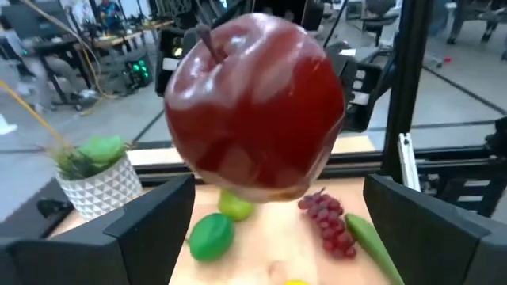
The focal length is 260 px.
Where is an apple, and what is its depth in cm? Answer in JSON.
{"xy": [253, 103], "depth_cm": 8.8}
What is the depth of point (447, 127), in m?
2.326
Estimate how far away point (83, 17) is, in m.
4.078
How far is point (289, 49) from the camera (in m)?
0.092
